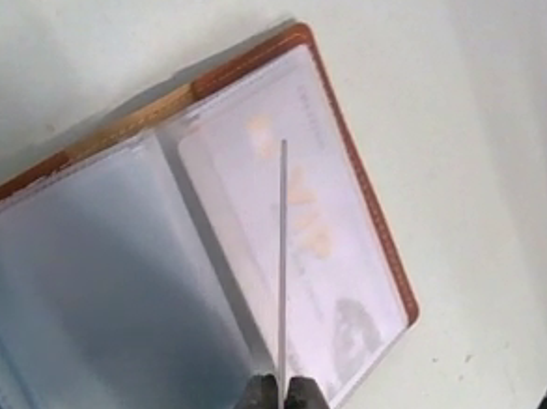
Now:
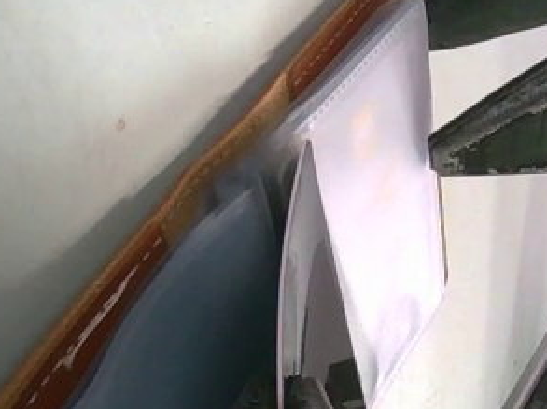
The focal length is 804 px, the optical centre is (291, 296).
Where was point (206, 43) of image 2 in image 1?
[105, 65]
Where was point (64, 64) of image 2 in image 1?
out of view
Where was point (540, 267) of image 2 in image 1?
out of view
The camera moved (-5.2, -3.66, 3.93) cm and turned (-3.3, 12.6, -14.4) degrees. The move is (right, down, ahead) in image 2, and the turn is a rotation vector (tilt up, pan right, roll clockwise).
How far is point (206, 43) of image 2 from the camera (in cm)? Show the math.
Same point in image 1: (105, 65)
Lens distortion: small
With the camera's turn undone = (105, 65) rotated by (3.3, -12.6, 14.4) degrees = (-21, -71)
Shift in x = -21 - 206 = -227 px
Pixels from centre = -21 - 291 = -312 px
Depth = (focal length * move right - pixels from centre * move ahead) / shift = (804 * (-5.2) - (-312) * 3.93) / (-227) = (-4180.8 - (-1226.16)) / (-227) = -2954.64 / (-227) = 13.0 cm
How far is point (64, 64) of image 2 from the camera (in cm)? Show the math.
Same point in image 1: out of view, so can't triangulate
Estimated depth ~ 10.5 cm
